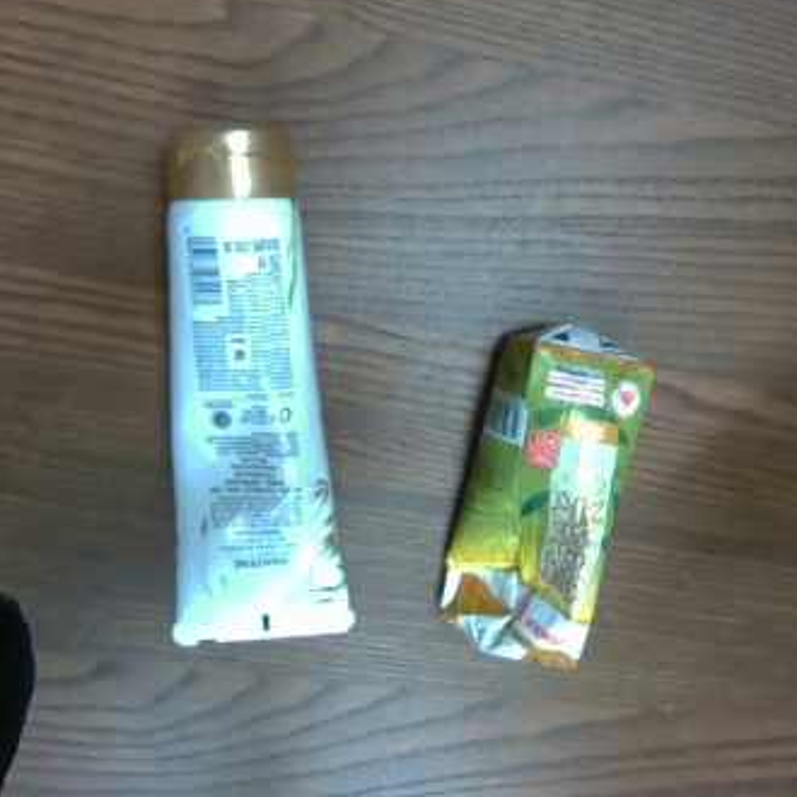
If the camera were level and pointing due north, would the white tube seen at [262, 571] be toward the west or east?
west
Making a two-panel strip of the barcode seen at [508, 409] and the white tube seen at [262, 571] arranged as they are in the photo, which panel goes on the right, the white tube seen at [262, 571] or the barcode seen at [508, 409]?
the barcode
